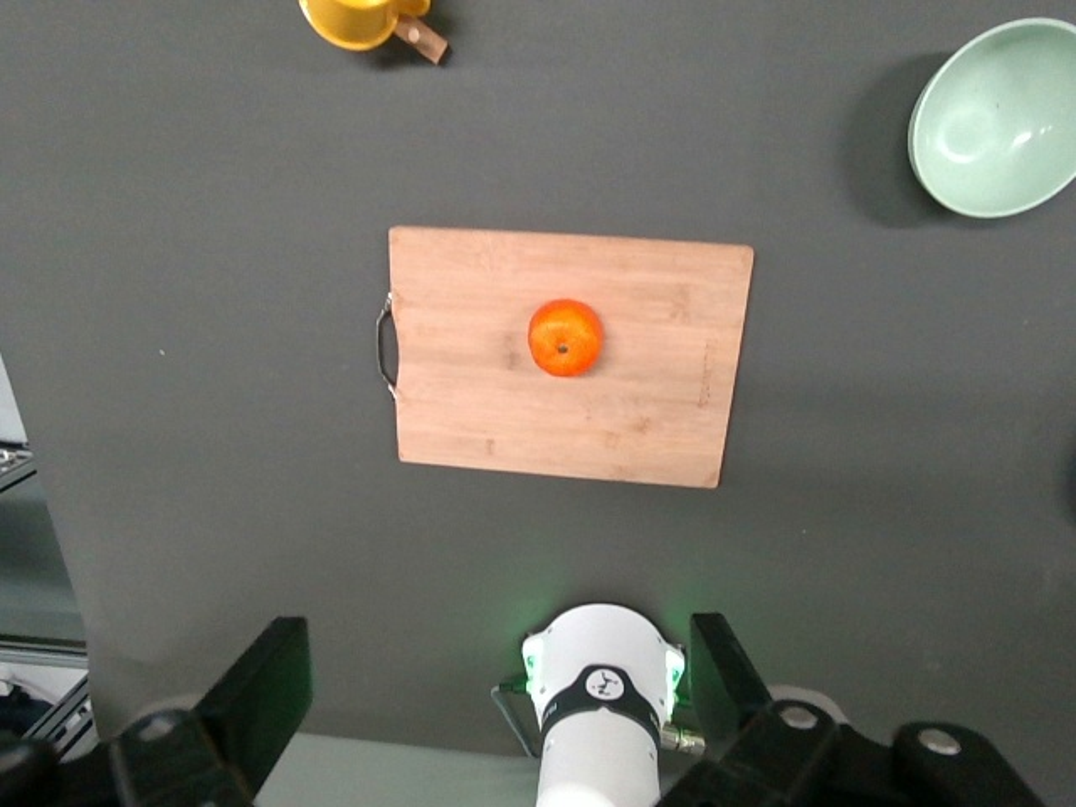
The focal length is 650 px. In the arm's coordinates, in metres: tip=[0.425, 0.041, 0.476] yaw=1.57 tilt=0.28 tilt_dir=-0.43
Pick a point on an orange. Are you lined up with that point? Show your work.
Orange: pixel (565, 335)
Going straight down, the gripper lands at: (590, 311)
Error right in the image ≈ -0.020 m
Error up in the image ≈ -0.015 m
Image right, in the arm's axes = (cos(yaw), sin(yaw)) = (cos(1.57), sin(1.57)) = (0.001, 1.000)
Image up, in the arm's axes = (-sin(yaw), cos(yaw)) = (-1.000, 0.001)
Move = error right × image right + error up × image up = -0.020 × (0.001, 1.000) + (-0.015) × (-1.000, 0.001) = (0.015, -0.020) m
Goal = tip + move = (0.425, 0.041) + (0.015, -0.020) = (0.440, 0.021) m
Distance to move = √(0.015² + (-0.020)²) = 0.025 m
Lined up (within 0.02 m)? 0.025 ≥ 0.02, so no
